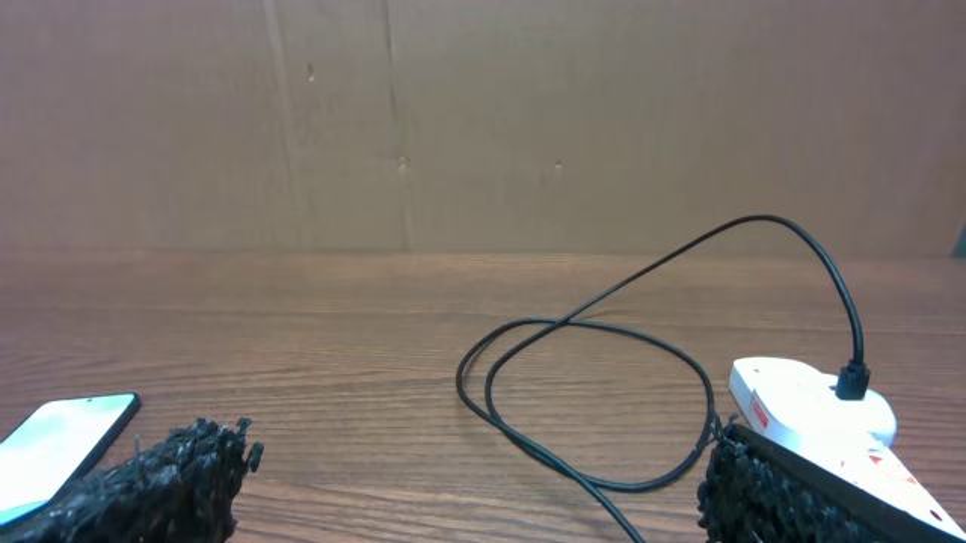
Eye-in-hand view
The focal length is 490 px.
Q1. Sweeping left in the camera image, does the gripper travel away from or toward the phone? Answer in JSON.
A1. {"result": "toward"}

Q2. Which direction of camera yaw, left or right, would bring the phone closer to the middle of the image? Answer in JSON.
A2. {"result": "left"}

Q3. As seen from the camera, a string stretched from the black connector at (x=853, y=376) to the gripper would run in which direction, left or right? Answer in JSON.
A3. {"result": "left"}

Q4. Turn this photo upside down. Is the gripper then to the right or left of the black connector? Answer in JSON.
A4. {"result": "right"}

